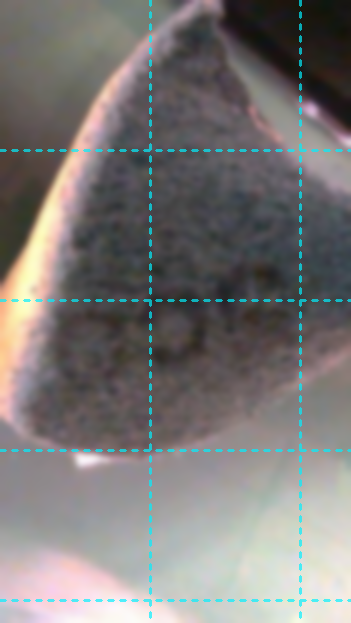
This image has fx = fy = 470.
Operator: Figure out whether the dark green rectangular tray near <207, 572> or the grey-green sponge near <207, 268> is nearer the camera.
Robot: grey-green sponge
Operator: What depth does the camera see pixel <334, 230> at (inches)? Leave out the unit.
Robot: 2.7
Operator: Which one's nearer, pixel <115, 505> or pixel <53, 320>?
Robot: pixel <53, 320>
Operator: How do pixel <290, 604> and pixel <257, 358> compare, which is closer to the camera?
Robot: pixel <257, 358>
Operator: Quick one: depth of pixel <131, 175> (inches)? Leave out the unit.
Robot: 2.5
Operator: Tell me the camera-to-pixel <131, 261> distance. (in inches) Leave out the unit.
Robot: 2.5
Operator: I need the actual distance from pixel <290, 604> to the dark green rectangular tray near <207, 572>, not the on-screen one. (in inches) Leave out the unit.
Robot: 1.4
